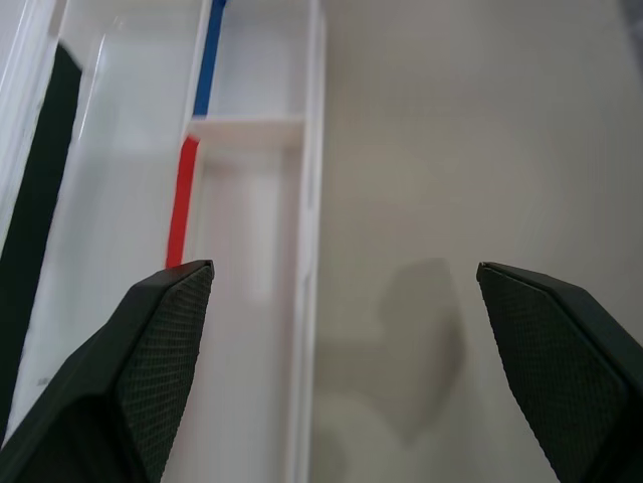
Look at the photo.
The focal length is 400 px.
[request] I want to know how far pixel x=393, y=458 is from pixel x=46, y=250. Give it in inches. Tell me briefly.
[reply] Somewhere around 5.1 inches.
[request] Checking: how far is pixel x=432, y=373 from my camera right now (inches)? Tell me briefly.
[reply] Roughly 4.5 inches.
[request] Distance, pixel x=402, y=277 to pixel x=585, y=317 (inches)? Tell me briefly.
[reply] Around 2.4 inches.
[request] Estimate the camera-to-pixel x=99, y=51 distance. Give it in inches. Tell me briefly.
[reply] Maybe 6.1 inches.
